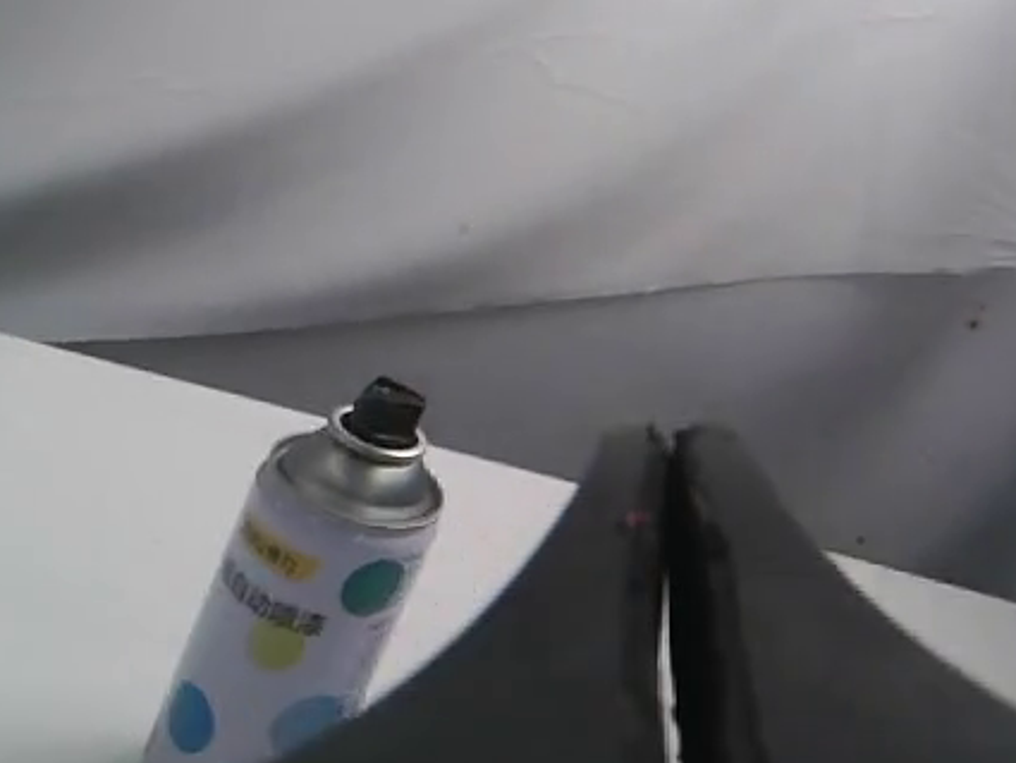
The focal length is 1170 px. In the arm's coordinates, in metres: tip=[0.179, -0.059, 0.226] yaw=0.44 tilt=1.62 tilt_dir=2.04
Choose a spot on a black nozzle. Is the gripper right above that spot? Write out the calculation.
Black nozzle: pixel (386, 414)
Going straight down, the gripper lands: below the image
Error right in the image ≈ -0.041 m
Error up in the image ≈ 0.229 m
Image right, in the arm's axes = (cos(yaw), sin(yaw)) = (cos(0.44), sin(0.44)) = (0.905, 0.426)
Image up, in the arm's axes = (-sin(yaw), cos(yaw)) = (-0.426, 0.905)
Move = error right * image right + error up * image up = -0.041 * (0.905, 0.426) + 0.229 * (-0.426, 0.905) = (-0.135, 0.190) m
New position = tip + move = (0.179, -0.059) + (-0.135, 0.190) = (0.044, 0.131) m
Length of the move = sqrt((-0.135)^2 + 0.190^2) = 0.233 m
Lined up (within 0.02 m)? 0.233 >= 0.02, so no
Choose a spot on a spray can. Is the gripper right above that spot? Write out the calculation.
Spray can: pixel (343, 505)
Going straight down, the gripper lands: below the image
Error right in the image ≈ -0.041 m
Error up in the image ≈ 0.209 m
Image right, in the arm's axes = (cos(yaw), sin(yaw)) = (cos(0.44), sin(0.44)) = (0.905, 0.426)
Image up, in the arm's axes = (-sin(yaw), cos(yaw)) = (-0.426, 0.905)
Move = error right * image right + error up * image up = -0.041 * (0.905, 0.426) + 0.209 * (-0.426, 0.905) = (-0.126, 0.172) m
New position = tip + move = (0.179, -0.059) + (-0.126, 0.172) = (0.053, 0.113) m
Length of the move = sqrt((-0.126)^2 + 0.172^2) = 0.213 m
Lined up (within 0.02 m)? 0.213 >= 0.02, so no
